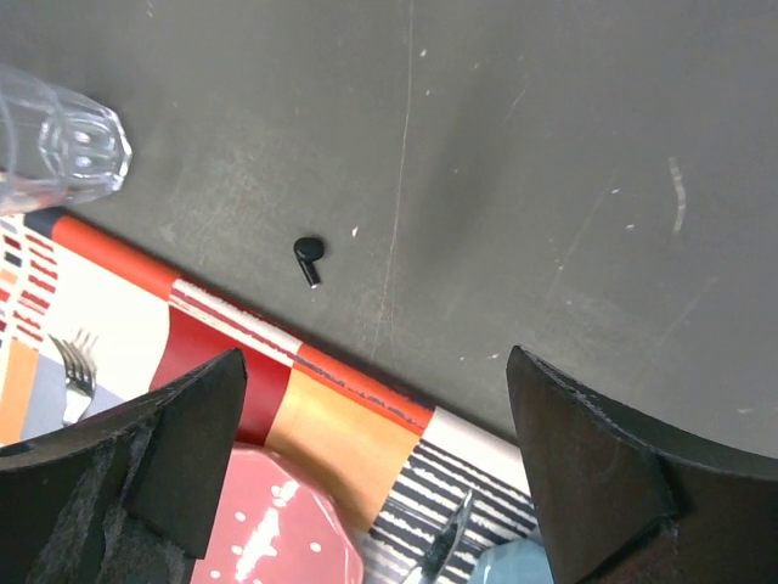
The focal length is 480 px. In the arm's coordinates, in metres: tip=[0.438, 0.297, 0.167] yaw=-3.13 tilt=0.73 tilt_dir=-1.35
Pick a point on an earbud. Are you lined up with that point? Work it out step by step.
Earbud: pixel (309, 248)
Going straight down, the gripper lands at: (422, 292)
Gap right in the image ≈ -0.069 m
Gap up in the image ≈ 0.026 m
Image right, in the arm's axes = (cos(yaw), sin(yaw)) = (cos(-3.13), sin(-3.13)) = (-1.000, -0.012)
Image up, in the arm's axes = (-sin(yaw), cos(yaw)) = (0.012, -1.000)
Move = gap right × image right + gap up × image up = -0.069 × (-1.000, -0.012) + 0.026 × (0.012, -1.000) = (0.069, -0.025) m
Target = tip + move = (0.438, 0.297) + (0.069, -0.025) = (0.507, 0.272) m
Distance to move = √(0.069² + (-0.025)²) = 0.073 m
Lined up (within 0.02 m)? 0.073 ≥ 0.02, so no
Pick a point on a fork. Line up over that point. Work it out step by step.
Fork: pixel (77, 359)
Going straight down, the gripper lands at: (422, 292)
Gap right in the image ≈ -0.252 m
Gap up in the image ≈ -0.059 m
Image right, in the arm's axes = (cos(yaw), sin(yaw)) = (cos(-3.13), sin(-3.13)) = (-1.000, -0.012)
Image up, in the arm's axes = (-sin(yaw), cos(yaw)) = (0.012, -1.000)
Move = gap right × image right + gap up × image up = -0.252 × (-1.000, -0.012) + (-0.059) × (0.012, -1.000) = (0.251, 0.062) m
Target = tip + move = (0.438, 0.297) + (0.251, 0.062) = (0.689, 0.359) m
Distance to move = √(0.251² + 0.062²) = 0.259 m
Lined up to begin with (within 0.02 m)? 0.259 ≥ 0.02, so no
